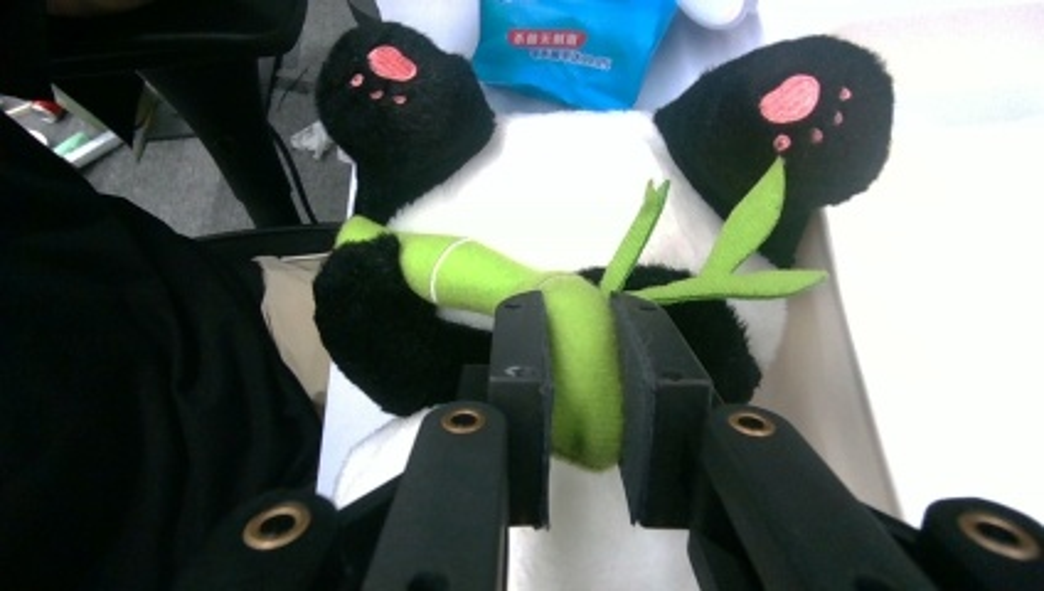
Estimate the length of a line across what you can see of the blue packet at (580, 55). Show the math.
Physical size ≈ 11.0 cm
Endpoints: (473, 55), (651, 55)
Apparent size = 651 - 473 = 178 px
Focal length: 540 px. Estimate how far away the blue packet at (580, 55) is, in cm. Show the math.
Distance = focal length × physical size / apparent size = 540 × 11.0 / 178 = 33.4 cm
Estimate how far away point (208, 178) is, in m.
1.24
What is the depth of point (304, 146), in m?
1.22
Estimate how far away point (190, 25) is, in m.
0.38
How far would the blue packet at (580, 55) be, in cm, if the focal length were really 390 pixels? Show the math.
Distance = focal length × physical size / apparent size = 390 × 11.0 / 178 = 24.1 cm
